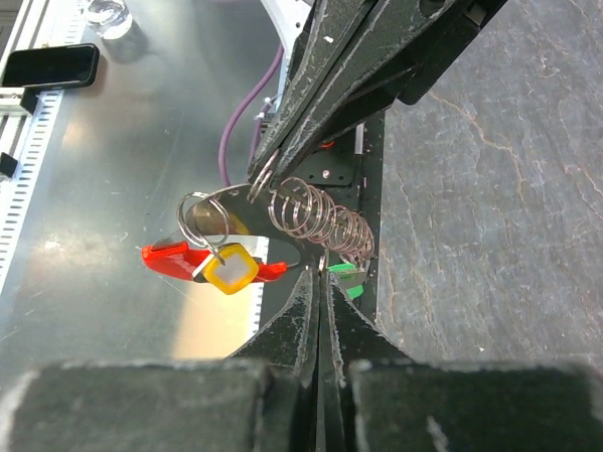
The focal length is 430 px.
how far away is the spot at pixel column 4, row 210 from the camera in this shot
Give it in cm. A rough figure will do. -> 63 cm.
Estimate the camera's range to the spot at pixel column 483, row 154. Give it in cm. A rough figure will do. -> 57 cm.
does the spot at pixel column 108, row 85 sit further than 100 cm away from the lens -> No.
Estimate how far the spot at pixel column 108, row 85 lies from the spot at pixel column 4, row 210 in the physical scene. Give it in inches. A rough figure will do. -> 9 in.
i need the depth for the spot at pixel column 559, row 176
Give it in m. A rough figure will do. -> 0.55 m.
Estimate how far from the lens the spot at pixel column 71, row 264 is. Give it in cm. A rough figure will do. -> 60 cm.
